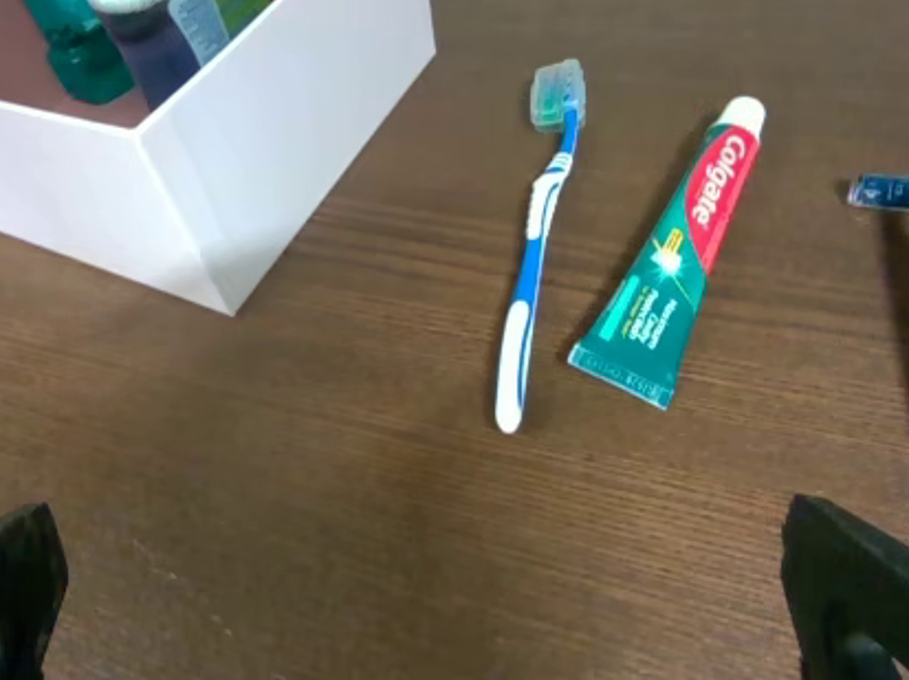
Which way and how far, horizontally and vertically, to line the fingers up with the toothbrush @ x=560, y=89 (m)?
Right by 0.069 metres and up by 0.016 metres
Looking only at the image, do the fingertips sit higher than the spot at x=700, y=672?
Yes
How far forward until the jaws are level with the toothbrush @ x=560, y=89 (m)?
0.261 metres
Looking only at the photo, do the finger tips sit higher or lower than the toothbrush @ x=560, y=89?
Lower
